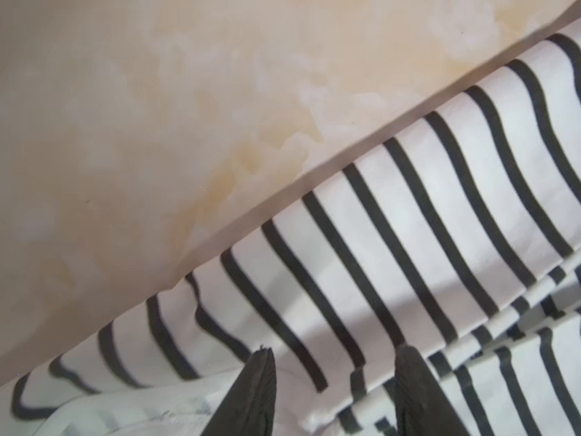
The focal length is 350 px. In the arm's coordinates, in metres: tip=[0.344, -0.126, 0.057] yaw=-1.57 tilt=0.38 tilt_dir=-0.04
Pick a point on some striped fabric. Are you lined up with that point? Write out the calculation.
Striped fabric: pixel (577, 235)
Where the gripper would land: (323, 301)
Gap right in the picture ~ 0.105 m
Gap up in the picture ~ 0.023 m
Picture right, in the arm's axes = (cos(yaw), sin(yaw)) = (cos(-1.57), sin(-1.57)) = (0.001, -1.000)
Picture up, in the arm's axes = (-sin(yaw), cos(yaw)) = (1.000, 0.001)
Move = gap right * picture right + gap up * picture up = 0.105 * (0.001, -1.000) + 0.023 * (1.000, 0.001) = (0.023, -0.105) m
Goal = tip + move = (0.344, -0.126) + (0.023, -0.105) = (0.367, -0.231) m
Length of the move = sqrt(0.023**2 + (-0.105)**2) = 0.107 m
Lined up (within 0.02 m)? 0.107 >= 0.02, so no
